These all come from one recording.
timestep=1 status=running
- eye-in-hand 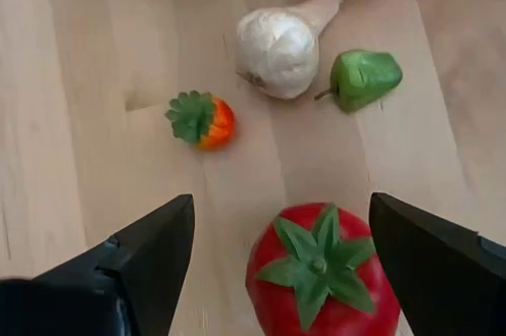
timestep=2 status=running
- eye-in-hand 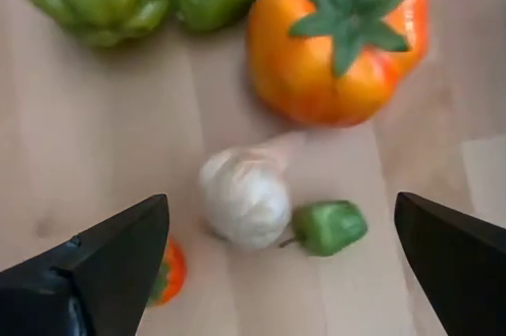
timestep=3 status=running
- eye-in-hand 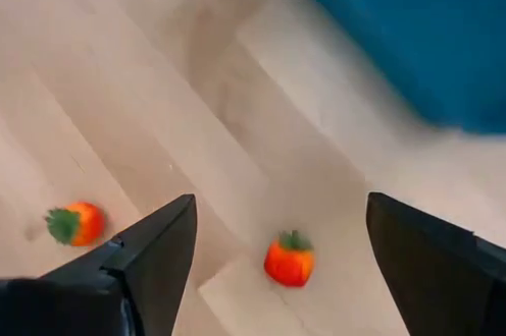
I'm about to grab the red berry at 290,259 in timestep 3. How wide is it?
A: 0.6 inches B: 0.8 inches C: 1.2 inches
C: 1.2 inches

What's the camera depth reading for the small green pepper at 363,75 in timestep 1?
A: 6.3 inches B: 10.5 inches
A: 6.3 inches

